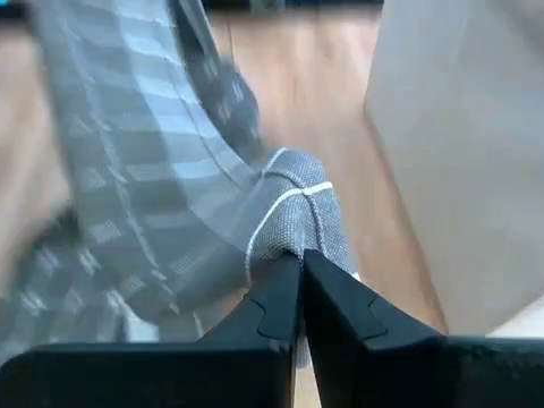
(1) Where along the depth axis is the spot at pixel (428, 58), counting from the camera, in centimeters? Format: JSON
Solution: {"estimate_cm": 26.3}
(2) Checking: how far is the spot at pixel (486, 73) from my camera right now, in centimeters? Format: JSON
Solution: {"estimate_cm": 20.2}
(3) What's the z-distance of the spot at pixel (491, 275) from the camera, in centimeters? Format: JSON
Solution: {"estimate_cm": 21.9}
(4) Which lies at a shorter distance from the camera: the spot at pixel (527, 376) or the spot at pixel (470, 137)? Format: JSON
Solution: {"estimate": "spot at pixel (527, 376)"}
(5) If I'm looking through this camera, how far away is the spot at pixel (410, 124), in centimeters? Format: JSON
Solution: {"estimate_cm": 30.5}
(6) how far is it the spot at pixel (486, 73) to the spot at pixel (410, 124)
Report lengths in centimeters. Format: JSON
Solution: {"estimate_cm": 10.3}
